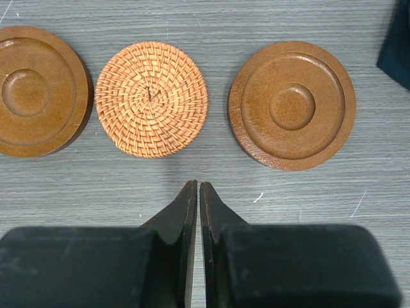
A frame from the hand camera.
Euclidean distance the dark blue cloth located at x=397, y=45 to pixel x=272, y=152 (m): 0.140
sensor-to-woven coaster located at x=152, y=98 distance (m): 0.216
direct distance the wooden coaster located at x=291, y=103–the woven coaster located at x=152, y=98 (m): 0.120
